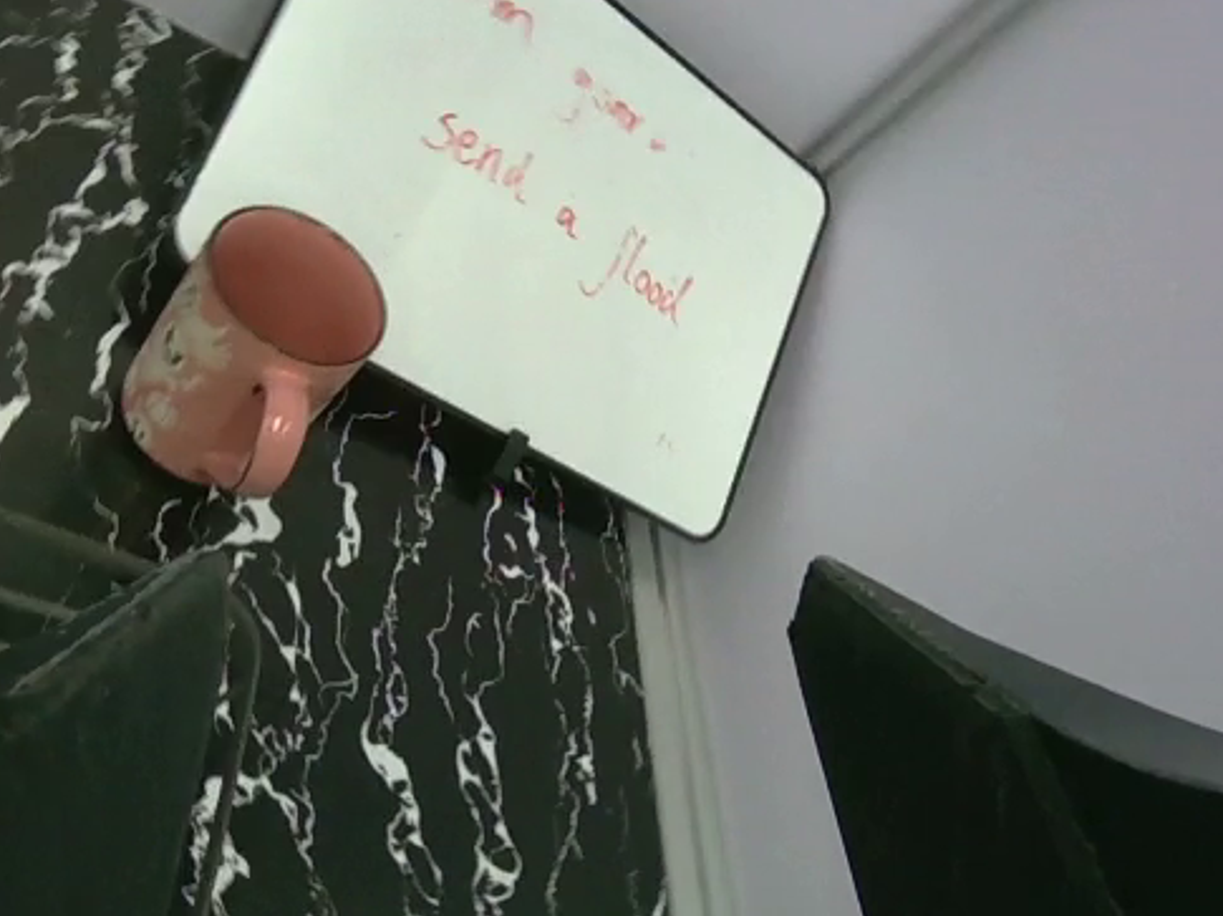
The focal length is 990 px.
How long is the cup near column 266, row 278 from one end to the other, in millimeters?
135 mm.
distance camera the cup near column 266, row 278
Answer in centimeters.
45.6 cm.
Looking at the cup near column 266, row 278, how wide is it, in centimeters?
8.1 cm.
